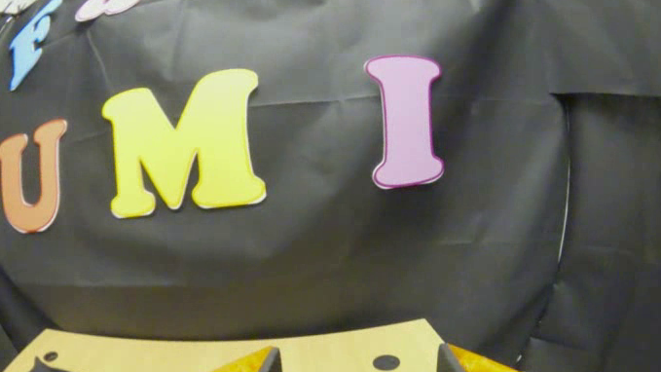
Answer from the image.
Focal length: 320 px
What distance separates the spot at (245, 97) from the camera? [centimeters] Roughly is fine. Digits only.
58
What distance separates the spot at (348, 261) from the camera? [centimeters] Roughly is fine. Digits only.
62
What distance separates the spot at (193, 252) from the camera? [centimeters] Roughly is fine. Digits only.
58
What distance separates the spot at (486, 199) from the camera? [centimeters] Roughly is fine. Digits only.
64
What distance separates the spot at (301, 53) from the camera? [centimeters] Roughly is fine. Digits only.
59
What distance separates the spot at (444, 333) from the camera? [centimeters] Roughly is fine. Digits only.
65
